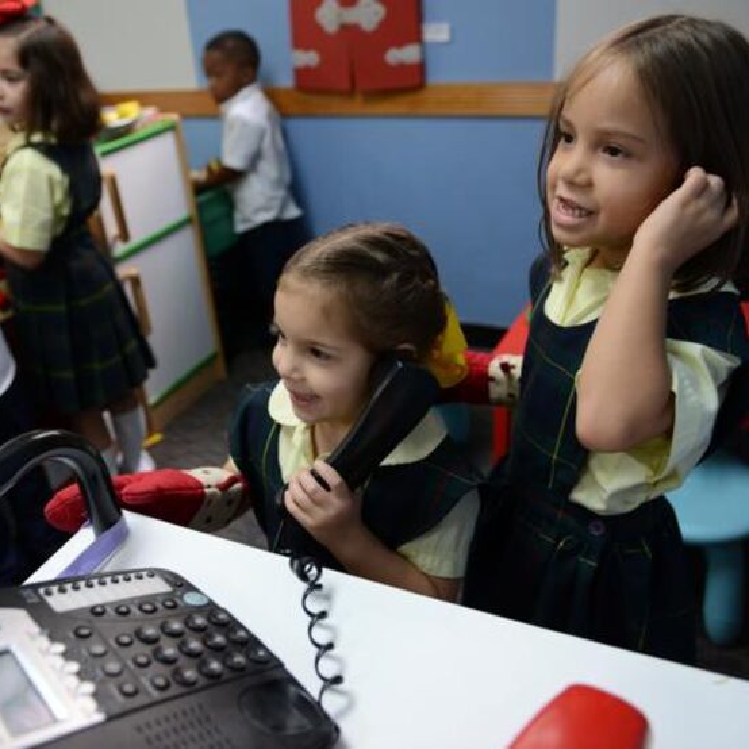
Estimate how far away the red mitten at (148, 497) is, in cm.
75.4
